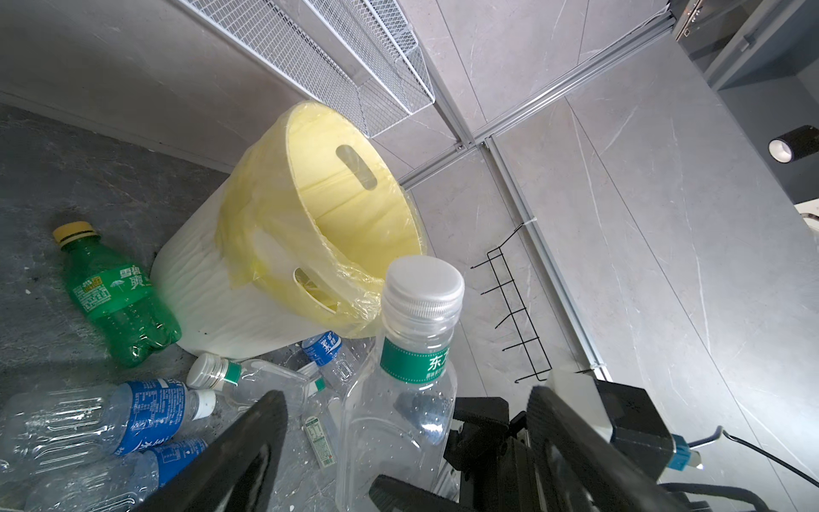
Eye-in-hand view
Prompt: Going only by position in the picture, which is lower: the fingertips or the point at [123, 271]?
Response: the fingertips

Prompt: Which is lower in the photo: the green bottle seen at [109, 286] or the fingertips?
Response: the fingertips

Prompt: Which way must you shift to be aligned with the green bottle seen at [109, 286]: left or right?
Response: left

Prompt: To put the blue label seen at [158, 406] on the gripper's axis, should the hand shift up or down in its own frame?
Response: down

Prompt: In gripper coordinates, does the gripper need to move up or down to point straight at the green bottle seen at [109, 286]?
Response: down

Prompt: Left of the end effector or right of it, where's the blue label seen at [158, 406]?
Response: left

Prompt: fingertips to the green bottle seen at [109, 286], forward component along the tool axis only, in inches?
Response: 7.7 inches

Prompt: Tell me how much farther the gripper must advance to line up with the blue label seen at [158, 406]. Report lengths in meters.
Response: 0.136 meters

